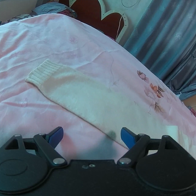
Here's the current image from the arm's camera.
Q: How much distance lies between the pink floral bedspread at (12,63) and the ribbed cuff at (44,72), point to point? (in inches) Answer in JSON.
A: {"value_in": 3.0}
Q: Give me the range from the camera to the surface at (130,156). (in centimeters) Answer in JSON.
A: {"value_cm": 6.5}
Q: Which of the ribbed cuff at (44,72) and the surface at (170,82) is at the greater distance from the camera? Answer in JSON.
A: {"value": "surface at (170,82)"}
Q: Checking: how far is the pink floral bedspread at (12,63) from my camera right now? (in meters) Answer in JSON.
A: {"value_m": 0.165}
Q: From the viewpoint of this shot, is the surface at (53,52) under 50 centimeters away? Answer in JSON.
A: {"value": true}
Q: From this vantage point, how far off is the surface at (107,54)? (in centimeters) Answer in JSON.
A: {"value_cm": 31.3}
